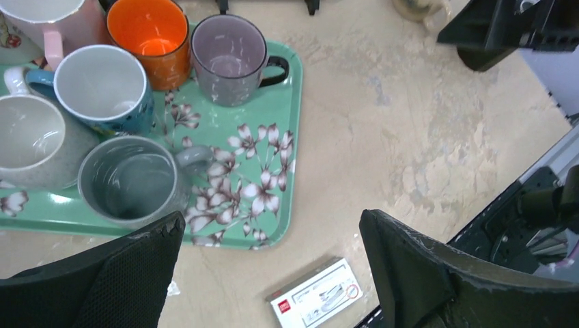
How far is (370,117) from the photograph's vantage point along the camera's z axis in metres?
0.479

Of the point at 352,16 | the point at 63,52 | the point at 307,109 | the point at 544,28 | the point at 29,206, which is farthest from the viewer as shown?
the point at 352,16

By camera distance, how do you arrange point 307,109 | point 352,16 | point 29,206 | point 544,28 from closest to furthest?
point 544,28 < point 29,206 < point 307,109 < point 352,16

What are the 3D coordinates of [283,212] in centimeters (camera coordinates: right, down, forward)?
(-1.5, 6.3, 40.1)

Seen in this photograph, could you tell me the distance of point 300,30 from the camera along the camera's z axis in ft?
1.592

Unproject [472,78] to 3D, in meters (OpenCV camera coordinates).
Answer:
(0.340, -0.169, 0.554)

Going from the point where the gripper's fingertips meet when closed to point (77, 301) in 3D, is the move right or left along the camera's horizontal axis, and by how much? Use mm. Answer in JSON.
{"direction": "left", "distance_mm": 48}

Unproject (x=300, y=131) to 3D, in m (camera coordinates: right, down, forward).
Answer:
(0.009, -0.053, 0.443)

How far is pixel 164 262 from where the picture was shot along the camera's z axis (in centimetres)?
12.3

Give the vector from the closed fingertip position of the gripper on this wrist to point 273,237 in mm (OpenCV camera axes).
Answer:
(-19, 68, 240)

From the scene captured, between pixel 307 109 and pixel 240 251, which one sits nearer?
pixel 240 251

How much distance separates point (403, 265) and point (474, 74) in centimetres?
58.5

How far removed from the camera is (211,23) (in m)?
0.355

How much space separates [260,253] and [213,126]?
0.185m

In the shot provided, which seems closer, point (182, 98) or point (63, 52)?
point (63, 52)

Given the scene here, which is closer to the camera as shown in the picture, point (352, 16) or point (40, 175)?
point (40, 175)

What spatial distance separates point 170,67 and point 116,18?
0.075m

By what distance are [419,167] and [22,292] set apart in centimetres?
49.5

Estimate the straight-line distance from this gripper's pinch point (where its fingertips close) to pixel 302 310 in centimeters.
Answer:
25.2

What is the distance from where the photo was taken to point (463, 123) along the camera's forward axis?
1.719 feet

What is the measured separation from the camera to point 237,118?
1.377ft

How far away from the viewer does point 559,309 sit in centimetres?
4.7

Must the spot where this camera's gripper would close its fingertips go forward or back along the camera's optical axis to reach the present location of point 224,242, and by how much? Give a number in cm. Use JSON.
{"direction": "forward", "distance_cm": 22.3}

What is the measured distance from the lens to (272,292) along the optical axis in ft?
1.250

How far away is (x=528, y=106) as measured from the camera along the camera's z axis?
0.573 metres

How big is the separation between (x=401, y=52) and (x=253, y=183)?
0.361 meters

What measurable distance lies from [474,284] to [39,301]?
3.82 inches
